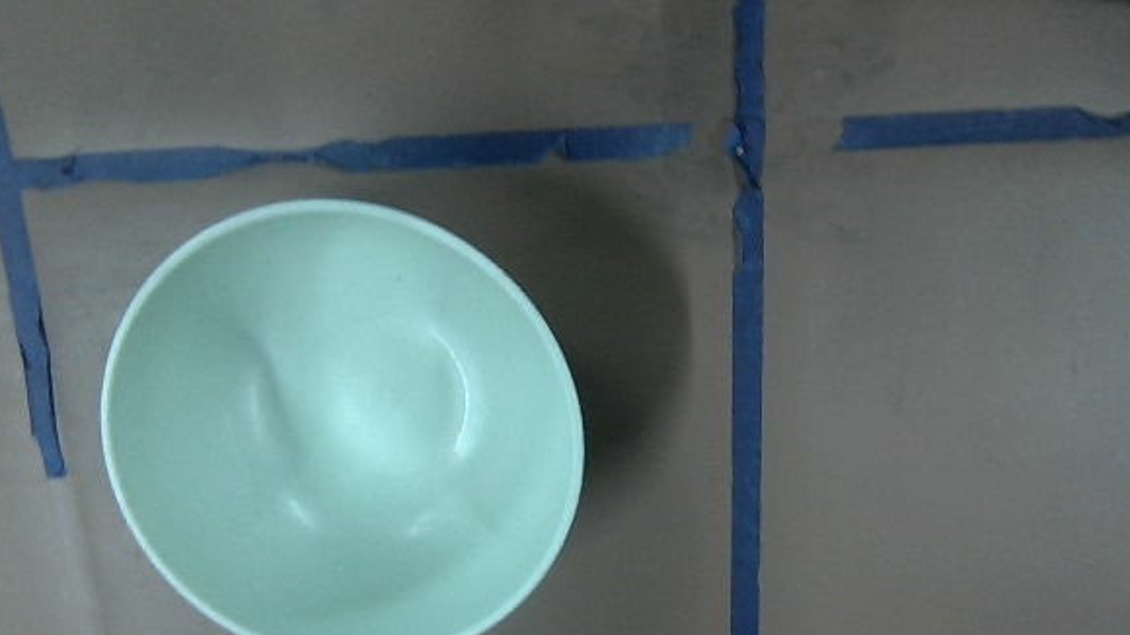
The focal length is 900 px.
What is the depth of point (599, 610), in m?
0.322
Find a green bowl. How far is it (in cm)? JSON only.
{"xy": [347, 435], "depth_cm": 30.1}
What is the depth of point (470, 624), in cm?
26.7
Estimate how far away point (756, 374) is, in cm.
29.7
